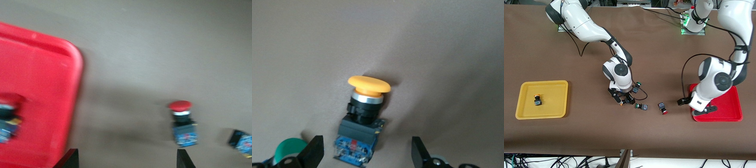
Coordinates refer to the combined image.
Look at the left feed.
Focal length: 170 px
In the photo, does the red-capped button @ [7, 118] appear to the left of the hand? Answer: yes
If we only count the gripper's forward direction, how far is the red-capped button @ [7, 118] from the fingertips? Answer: 11.0 cm
